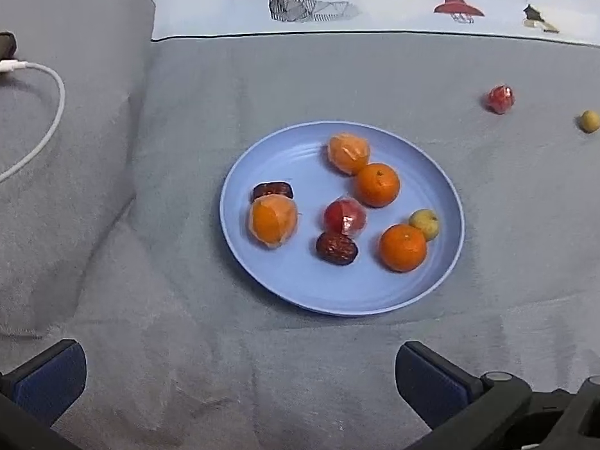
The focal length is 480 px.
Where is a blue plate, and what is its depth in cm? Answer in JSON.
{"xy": [362, 288], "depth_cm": 34.6}
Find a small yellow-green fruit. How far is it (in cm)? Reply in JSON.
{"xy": [423, 219], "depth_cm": 35.7}
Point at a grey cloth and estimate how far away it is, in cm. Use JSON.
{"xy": [102, 248], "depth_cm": 33.0}
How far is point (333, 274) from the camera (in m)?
0.354
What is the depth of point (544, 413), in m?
0.079
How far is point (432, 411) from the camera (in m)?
0.111
